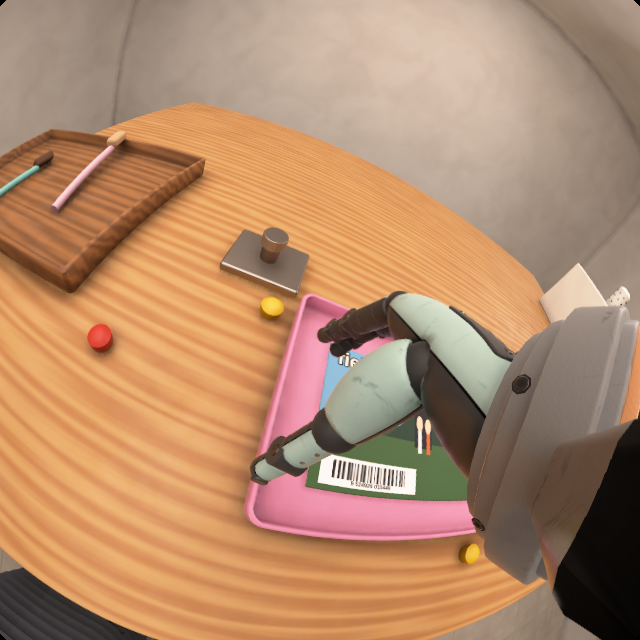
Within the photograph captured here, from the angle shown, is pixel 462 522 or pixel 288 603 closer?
pixel 288 603

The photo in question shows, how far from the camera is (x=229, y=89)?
1507mm

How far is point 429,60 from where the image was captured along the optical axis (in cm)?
115.9

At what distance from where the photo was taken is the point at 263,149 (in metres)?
0.642

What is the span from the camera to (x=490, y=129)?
1428 millimetres

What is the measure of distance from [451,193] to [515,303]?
1.646 meters

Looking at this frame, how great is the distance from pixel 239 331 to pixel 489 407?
0.906 ft

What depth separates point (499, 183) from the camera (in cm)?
173.6

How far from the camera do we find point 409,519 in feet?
0.739

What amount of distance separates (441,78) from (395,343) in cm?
225.9

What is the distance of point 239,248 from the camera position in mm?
351

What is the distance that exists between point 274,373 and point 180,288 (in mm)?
153

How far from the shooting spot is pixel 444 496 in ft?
0.826

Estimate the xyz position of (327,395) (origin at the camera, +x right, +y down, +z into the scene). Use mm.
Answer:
(8, 81, 281)

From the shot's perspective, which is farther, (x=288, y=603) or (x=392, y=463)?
(x=392, y=463)

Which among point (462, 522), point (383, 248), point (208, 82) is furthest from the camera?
point (208, 82)

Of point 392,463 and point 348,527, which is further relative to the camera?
point 392,463

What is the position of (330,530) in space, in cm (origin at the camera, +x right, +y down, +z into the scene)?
(1.0, 19.2, 19.4)

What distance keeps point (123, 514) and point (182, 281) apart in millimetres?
263

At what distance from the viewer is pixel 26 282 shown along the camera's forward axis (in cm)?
19.4

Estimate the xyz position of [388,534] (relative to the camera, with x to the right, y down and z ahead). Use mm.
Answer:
(68, 214, 204)

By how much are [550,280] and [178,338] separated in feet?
11.386

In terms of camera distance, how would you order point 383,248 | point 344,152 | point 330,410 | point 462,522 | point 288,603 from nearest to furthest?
point 330,410 < point 288,603 < point 462,522 < point 383,248 < point 344,152
